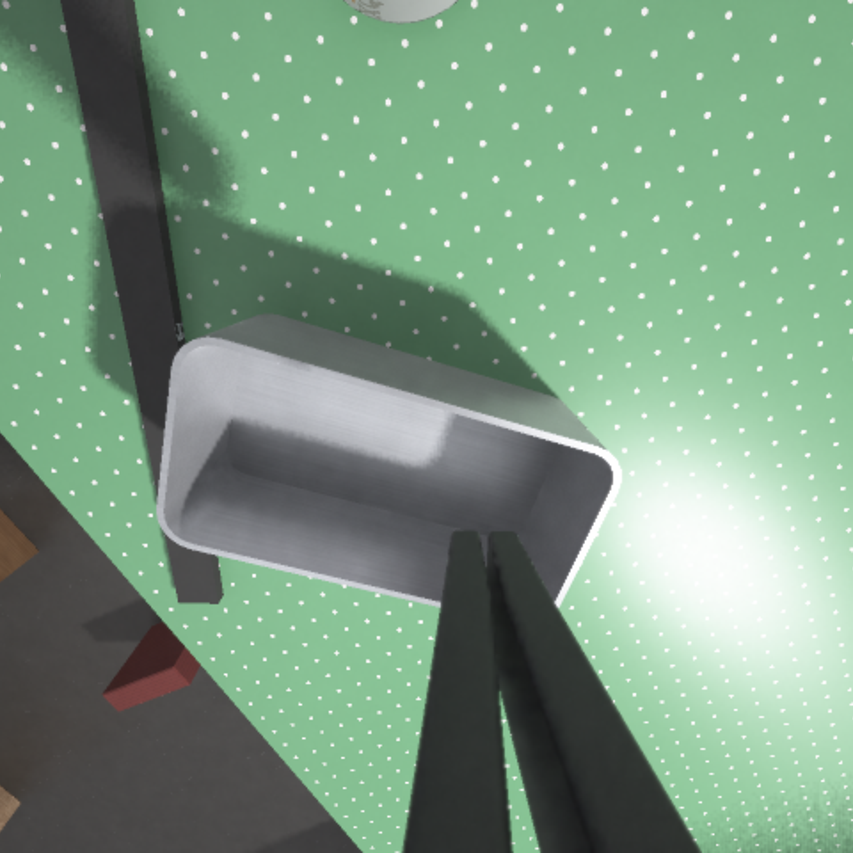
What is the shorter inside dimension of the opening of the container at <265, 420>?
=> 0.060 m
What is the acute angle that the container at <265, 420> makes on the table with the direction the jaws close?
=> 16 deg
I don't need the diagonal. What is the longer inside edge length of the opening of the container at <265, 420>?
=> 0.118 m
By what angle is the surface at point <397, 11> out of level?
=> 90 deg
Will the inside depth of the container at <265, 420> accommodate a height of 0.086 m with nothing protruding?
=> no
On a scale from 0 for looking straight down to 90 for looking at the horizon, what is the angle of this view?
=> 21 deg
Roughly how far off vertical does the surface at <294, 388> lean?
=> 90 deg
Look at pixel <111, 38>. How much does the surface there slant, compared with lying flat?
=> 0 deg
